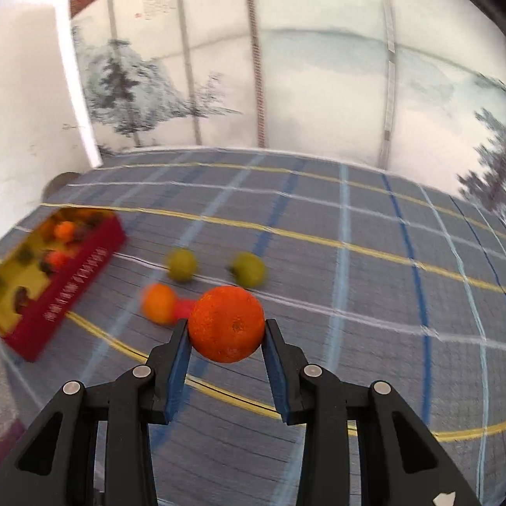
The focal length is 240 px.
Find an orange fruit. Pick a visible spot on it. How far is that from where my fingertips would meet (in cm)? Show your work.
Where the fingertips would meet: pixel (227, 331), depth ~ 12.9 cm
Orange fruit: pixel (226, 322), depth ~ 10.3 cm
Ahead = object depth - fingertip depth = 10.3 - 12.9 = -2.6 cm
Right of the fingertips ~ -0.1 cm
Down from the fingertips ~ -1.1 cm
Straight-line distance = sqrt(ahead**2 + right**2 + down**2) = sqrt((-2.6)**2 + (-0.1)**2 + (-1.1)**2) = 2.8 cm
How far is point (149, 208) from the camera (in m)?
0.402
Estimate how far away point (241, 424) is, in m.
0.152
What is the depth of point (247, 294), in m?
0.114
